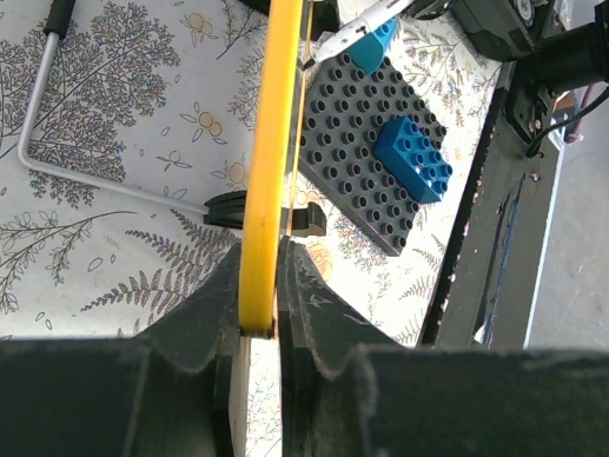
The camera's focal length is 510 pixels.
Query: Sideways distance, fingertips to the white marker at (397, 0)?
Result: 2.2 in to the right
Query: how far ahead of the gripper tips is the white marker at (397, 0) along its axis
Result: 5.2 in
